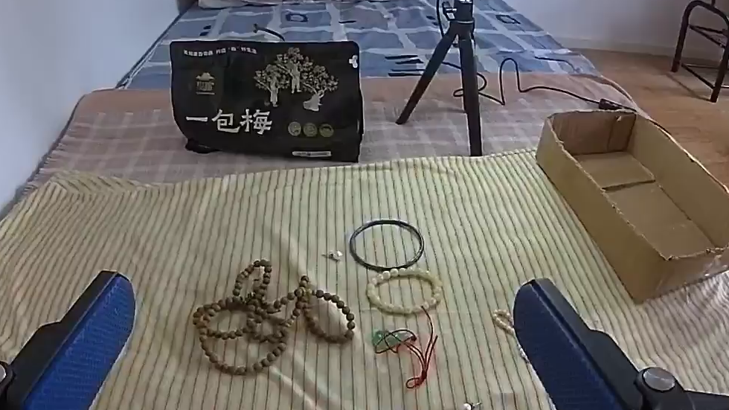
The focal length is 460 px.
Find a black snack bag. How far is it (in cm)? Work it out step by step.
Location: (241, 96)
Opposite edges: (265, 154), (267, 42)
Apparent span = sqrt((267 - 265)^2 + (154 - 42)^2) = 112 px
Real span: about 13.8 cm
Depth = focal length * real span / apparent span = 460 * 13.8 / 112 = 56.7 cm
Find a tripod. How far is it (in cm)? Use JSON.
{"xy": [460, 33], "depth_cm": 53.9}
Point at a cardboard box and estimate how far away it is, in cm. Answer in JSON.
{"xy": [662, 220], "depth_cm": 41.5}
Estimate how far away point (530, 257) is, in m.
0.400
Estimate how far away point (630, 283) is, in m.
0.343
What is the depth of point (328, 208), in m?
0.482
